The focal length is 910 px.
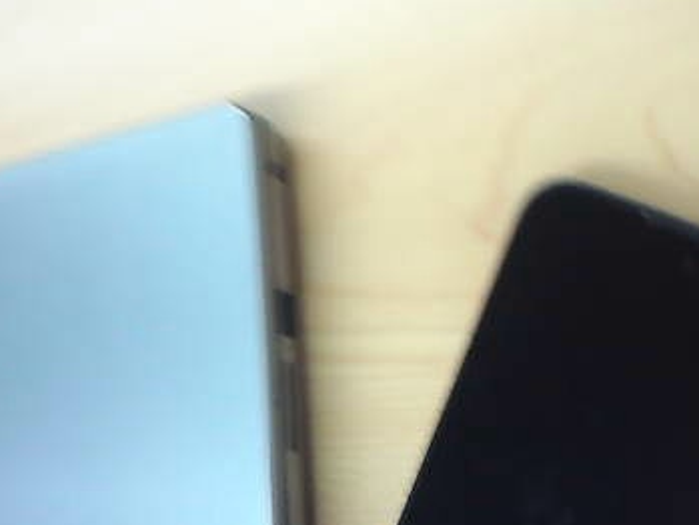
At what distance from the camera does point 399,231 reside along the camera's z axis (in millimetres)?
269

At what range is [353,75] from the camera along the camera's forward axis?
0.924 ft

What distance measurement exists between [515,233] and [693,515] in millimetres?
81

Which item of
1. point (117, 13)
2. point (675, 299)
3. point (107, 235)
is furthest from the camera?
point (117, 13)

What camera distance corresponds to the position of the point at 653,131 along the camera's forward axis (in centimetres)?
22.8

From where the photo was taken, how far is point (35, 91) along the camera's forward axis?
0.36 m

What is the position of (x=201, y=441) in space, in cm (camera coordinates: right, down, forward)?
(-4.3, 5.2, 27.8)

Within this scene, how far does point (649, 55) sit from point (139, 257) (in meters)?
0.17

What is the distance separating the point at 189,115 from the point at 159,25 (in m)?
0.06

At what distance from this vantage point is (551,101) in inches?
9.62

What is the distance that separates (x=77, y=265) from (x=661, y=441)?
0.640 feet

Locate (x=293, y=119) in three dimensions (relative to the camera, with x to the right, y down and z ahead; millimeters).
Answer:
(-18, -46, 294)

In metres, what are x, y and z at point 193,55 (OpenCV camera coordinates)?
(-0.053, -0.071, 0.319)

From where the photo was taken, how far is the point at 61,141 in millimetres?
351

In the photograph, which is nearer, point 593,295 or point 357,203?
point 593,295

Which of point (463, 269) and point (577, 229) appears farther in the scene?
point (463, 269)

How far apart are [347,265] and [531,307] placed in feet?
0.23

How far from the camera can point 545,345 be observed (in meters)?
0.23

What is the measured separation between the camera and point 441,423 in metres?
0.24

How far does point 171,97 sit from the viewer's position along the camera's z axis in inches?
12.73

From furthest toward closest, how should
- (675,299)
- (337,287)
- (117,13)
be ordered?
(117,13), (337,287), (675,299)

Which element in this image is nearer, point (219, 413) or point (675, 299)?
point (675, 299)
